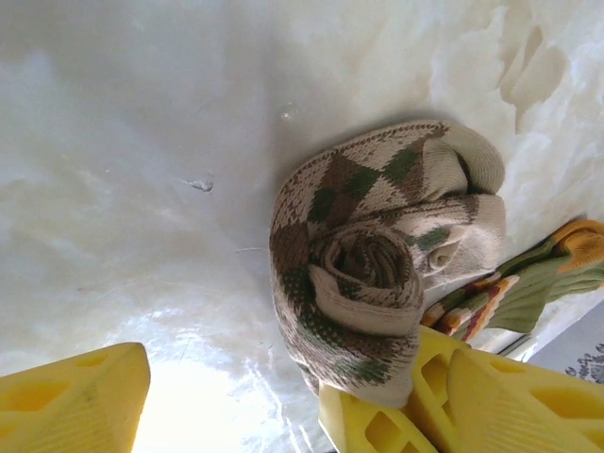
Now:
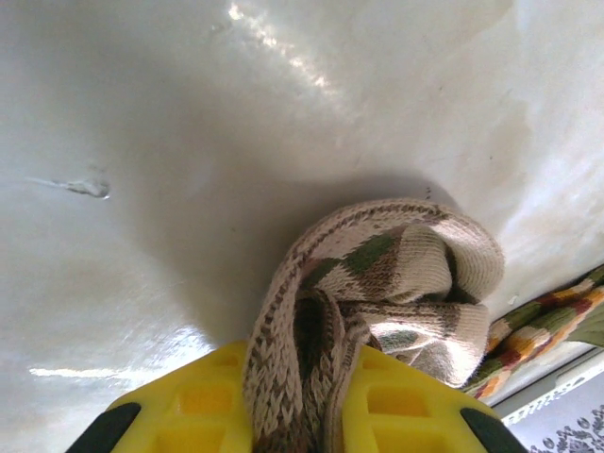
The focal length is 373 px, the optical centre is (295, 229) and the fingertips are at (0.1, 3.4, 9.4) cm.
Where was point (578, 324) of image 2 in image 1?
[494, 310]
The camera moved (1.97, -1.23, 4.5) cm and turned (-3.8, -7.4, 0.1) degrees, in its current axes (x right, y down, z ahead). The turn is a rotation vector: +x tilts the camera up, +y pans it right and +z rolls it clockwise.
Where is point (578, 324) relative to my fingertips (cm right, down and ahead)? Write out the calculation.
In image 1: (494, 310)
Lens distortion: small
Without the rotation = (494, 310) rotated by (3.8, 7.4, -0.1) degrees = (558, 290)
Shift in y = 290 − 324 = -34 px
Pixels from centre = 290 − 229 = 61 px
Depth = (focal length × move down − pixels from centre × move ahead) ÷ shift = (373 × (-1.23) − 61 × 4.5) ÷ (-34) = (-458.79 − 274.5) ÷ (-34) = -733.29 ÷ (-34) = 21.6 cm
Right of the camera ≈ 16.6 cm
Down from the camera ≈ 5.6 cm
Offset = (right, down, depth) − fingertips = (16.6, 5.6, 21.6) − (0.1, 3.4, 9.4) = (16.5, 2.2, 12.2) cm
Between the fingers? no
